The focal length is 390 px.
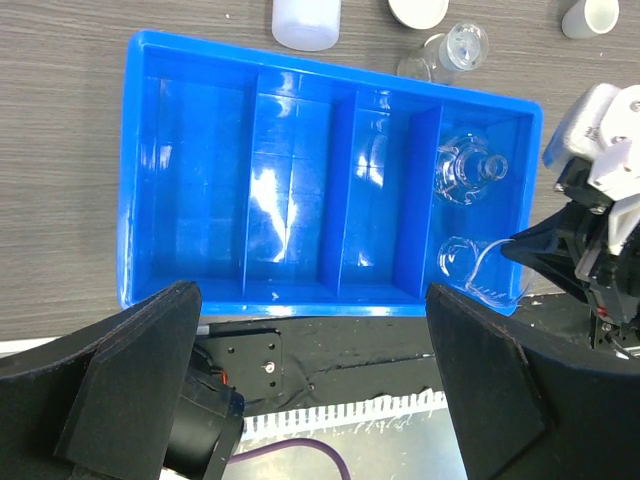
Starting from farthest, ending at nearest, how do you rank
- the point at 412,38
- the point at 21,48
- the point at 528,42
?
the point at 528,42, the point at 412,38, the point at 21,48

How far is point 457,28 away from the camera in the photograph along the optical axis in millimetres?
315

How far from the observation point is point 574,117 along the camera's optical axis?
18.3cm

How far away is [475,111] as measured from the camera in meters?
0.353

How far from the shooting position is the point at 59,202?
336 mm

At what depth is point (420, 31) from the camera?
1.310 ft

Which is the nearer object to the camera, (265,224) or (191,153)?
(191,153)

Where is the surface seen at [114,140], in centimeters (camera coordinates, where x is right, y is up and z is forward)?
(-18.1, 8.9, 34.1)

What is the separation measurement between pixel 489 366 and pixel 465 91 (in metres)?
0.290

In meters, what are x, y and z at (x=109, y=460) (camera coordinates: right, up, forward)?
(-0.046, -0.048, 0.085)

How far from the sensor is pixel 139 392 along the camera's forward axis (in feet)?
0.322

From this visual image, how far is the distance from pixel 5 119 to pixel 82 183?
0.074 m

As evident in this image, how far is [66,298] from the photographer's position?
13.69 inches

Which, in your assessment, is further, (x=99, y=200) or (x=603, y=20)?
(x=603, y=20)

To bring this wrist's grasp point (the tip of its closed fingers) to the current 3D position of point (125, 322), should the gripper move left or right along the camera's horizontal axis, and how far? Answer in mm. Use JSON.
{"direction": "left", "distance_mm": 47}

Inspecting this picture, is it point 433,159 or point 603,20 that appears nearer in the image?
point 433,159

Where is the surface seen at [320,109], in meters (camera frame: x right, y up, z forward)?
(0.000, 0.129, 0.380)

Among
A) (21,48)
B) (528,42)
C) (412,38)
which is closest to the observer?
(21,48)

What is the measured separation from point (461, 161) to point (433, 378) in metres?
0.253

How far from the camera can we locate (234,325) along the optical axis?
1.284 ft

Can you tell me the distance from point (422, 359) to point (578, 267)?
0.261 metres

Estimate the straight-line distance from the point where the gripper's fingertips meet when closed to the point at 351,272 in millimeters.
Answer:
265

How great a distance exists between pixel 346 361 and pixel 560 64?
0.417 m

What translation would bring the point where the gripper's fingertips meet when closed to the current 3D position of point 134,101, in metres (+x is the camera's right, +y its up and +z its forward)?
(-0.119, 0.111, 0.107)

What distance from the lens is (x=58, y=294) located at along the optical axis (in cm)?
34.5

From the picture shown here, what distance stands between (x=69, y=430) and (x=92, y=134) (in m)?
0.331

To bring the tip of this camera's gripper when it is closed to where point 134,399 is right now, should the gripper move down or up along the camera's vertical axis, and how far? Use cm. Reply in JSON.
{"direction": "down", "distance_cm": 2.1}
